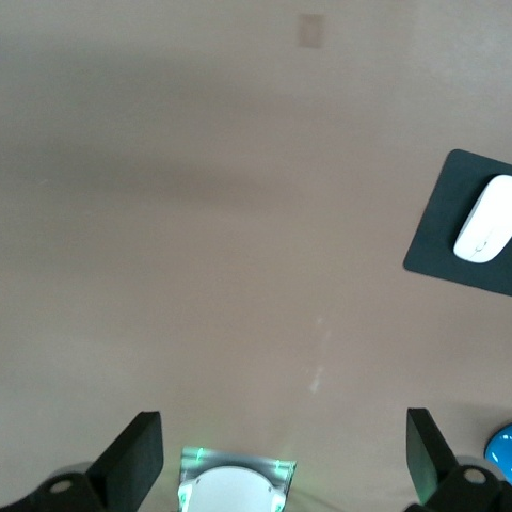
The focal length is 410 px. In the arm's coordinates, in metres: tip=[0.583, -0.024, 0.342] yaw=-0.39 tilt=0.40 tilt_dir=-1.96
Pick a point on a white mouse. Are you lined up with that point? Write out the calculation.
White mouse: pixel (499, 208)
Where the gripper would land: (302, 170)
Gap right in the image ≈ 0.226 m
Gap up in the image ≈ -0.041 m
Image right, in the arm's axes = (cos(yaw), sin(yaw)) = (cos(-0.39), sin(-0.39)) = (0.925, -0.380)
Image up, in the arm's axes = (-sin(yaw), cos(yaw)) = (0.380, 0.925)
Move = gap right * image right + gap up * image up = 0.226 * (0.925, -0.380) + (-0.041) * (0.380, 0.925) = (0.193, -0.124) m
Goal = tip + move = (0.583, -0.024) + (0.193, -0.124) = (0.776, -0.148) m
Distance to move = sqrt(0.193^2 + (-0.124)^2) = 0.229 m
Lined up (within 0.02 m)? 0.229 >= 0.02, so no
